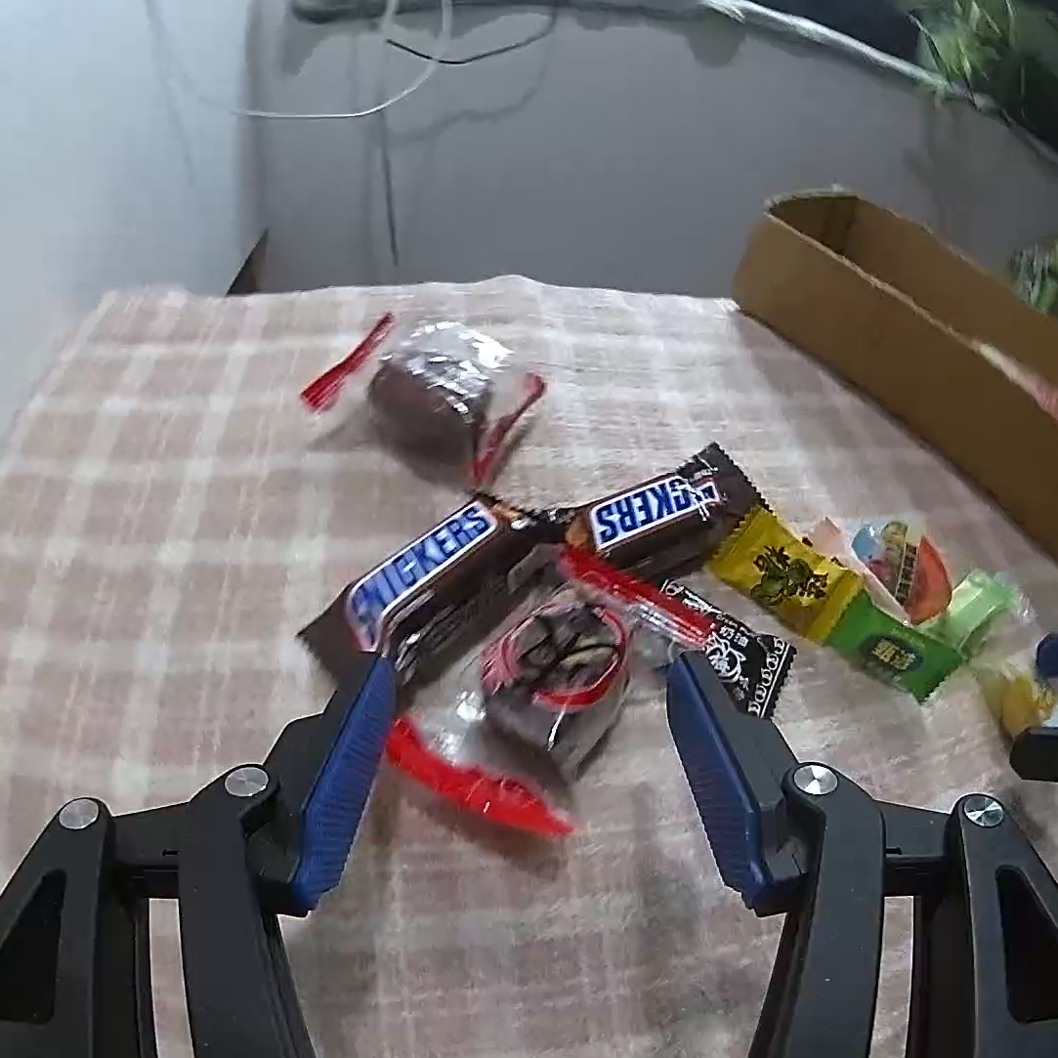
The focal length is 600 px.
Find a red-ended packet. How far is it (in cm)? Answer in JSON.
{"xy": [446, 395], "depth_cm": 19.5}
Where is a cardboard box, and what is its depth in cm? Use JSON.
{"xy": [865, 289], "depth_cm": 24.1}
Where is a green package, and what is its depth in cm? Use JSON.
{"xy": [892, 651], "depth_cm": 16.4}
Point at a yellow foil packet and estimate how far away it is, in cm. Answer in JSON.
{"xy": [762, 558], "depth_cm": 18.3}
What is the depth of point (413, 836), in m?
0.127
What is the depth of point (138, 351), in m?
0.232
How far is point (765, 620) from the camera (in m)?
0.181
